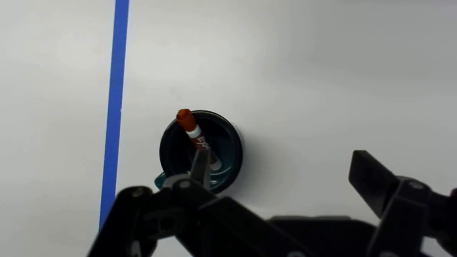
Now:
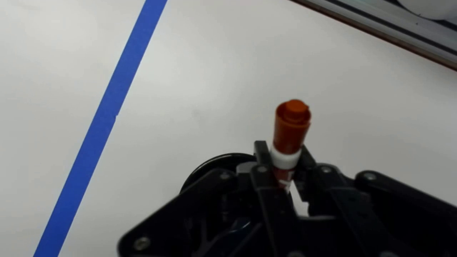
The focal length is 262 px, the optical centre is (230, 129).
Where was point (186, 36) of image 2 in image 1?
[149, 35]
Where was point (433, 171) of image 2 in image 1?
[390, 74]
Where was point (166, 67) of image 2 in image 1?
[143, 63]
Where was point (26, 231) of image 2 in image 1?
[92, 199]
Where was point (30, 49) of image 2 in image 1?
[57, 83]
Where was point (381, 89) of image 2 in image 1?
[320, 18]
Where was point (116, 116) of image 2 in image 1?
[121, 110]
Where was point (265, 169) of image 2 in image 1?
on the gripper
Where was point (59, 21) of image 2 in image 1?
[66, 57]
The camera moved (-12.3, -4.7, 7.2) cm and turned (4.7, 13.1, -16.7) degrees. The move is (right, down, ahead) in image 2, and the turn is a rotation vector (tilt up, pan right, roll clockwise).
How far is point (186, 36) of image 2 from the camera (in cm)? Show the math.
In image 1: (149, 35)
Lens distortion: small
Without the rotation = (149, 35) rotated by (-4.7, -13.1, 16.7) degrees = (112, 22)
Disparity in x = 112 - 186 = -74 px
Pixels from centre = 112 - 230 = -118 px
Depth = (focal length * move right - pixels from centre * move ahead) / disparity = (262 * (-12.3) - (-118) * 7.2) / (-74) = (-3222.6 - (-849.6)) / (-74) = -2373 / (-74) = 32.1 cm
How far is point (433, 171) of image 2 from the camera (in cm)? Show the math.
In image 1: (390, 74)
Lens distortion: small
Without the rotation = (390, 74) rotated by (-4.7, -13.1, 16.7) degrees = (321, 135)
Disparity in x = 321 - 433 = -112 px
Pixels from centre = 321 - 230 = 91 px
Depth = (focal length * move right - pixels from centre * move ahead) / disparity = (262 * (-12.3) - 91 * 7.2) / (-112) = (-3222.6 - 655.2) / (-112) = -3877.8 / (-112) = 34.6 cm
